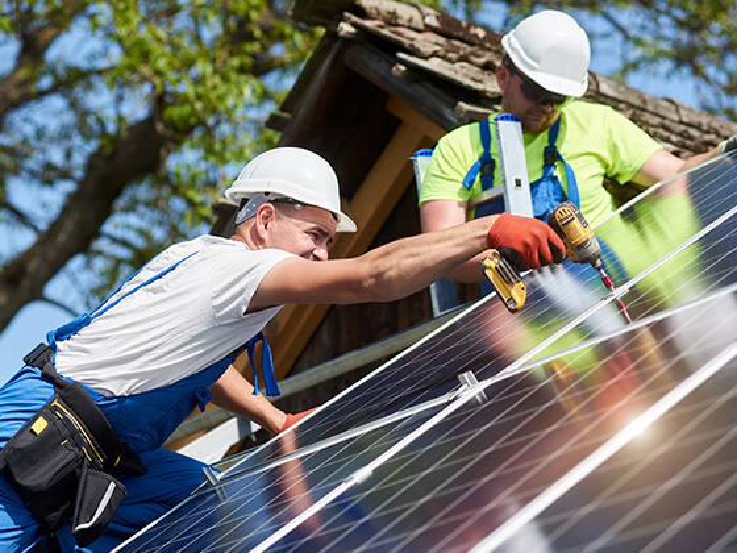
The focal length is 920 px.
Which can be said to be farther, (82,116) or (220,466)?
(82,116)

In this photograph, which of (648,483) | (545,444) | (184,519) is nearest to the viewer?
(648,483)

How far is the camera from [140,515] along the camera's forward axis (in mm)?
3403

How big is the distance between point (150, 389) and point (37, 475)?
0.46 meters

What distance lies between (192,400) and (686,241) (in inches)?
71.0

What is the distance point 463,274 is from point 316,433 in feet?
3.37

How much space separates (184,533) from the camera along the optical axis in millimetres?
2771

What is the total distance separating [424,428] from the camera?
251 centimetres

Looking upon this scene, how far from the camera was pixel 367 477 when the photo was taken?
2350 mm

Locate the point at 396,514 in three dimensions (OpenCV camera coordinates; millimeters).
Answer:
(60, 505, 1963)

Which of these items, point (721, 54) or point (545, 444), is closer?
point (545, 444)

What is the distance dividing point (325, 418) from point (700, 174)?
201 cm

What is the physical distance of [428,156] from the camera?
16.0 feet

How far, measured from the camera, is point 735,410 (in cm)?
152

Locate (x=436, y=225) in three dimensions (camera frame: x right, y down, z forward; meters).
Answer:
(0.32, -0.24, 4.30)

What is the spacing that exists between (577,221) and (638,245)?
0.76m

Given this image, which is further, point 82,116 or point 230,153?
point 82,116

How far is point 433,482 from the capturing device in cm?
203

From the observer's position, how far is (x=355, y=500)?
2215 millimetres

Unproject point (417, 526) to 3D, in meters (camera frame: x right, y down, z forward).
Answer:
(0.10, 0.50, 1.83)

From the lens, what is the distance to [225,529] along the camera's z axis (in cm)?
254

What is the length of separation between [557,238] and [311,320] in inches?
197

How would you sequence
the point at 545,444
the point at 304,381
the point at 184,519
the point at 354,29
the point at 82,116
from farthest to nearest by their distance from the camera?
1. the point at 82,116
2. the point at 354,29
3. the point at 304,381
4. the point at 184,519
5. the point at 545,444
